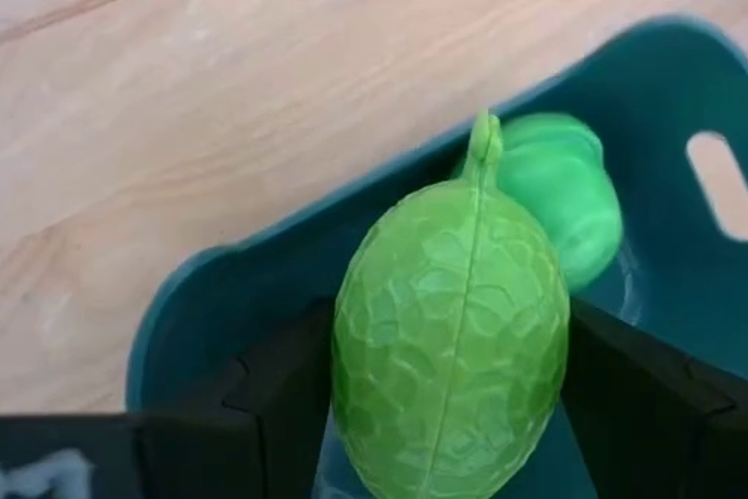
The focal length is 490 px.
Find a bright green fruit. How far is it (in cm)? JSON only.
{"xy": [450, 332], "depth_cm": 7.6}
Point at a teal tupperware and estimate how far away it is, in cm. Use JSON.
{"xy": [739, 299], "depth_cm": 14.5}
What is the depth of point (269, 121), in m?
0.14
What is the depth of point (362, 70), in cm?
14.9
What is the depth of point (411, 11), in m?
0.15
